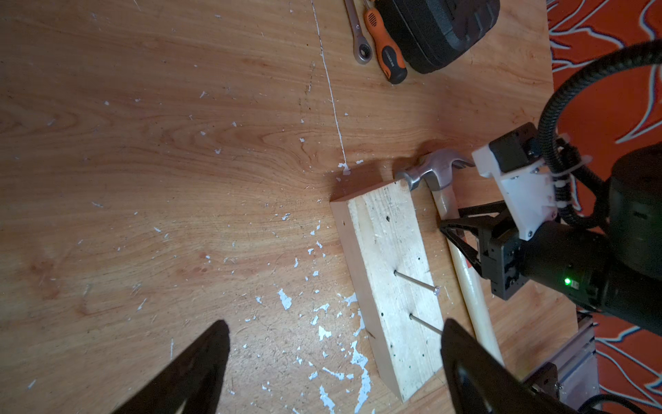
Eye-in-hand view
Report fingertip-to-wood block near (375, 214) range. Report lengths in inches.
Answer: 5.7 inches
